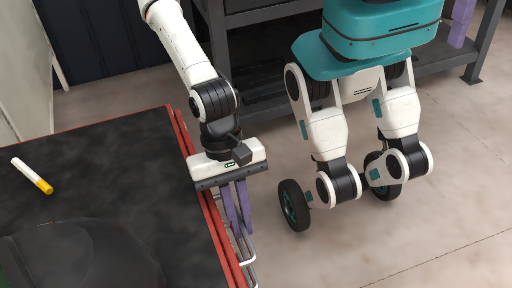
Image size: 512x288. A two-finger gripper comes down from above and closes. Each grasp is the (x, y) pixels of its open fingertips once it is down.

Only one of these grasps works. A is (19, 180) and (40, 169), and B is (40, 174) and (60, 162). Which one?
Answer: A

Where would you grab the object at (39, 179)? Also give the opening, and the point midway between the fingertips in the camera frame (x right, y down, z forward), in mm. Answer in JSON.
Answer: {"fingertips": [[22, 182], [41, 170]], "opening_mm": 39, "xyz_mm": [-423, 62, 804]}

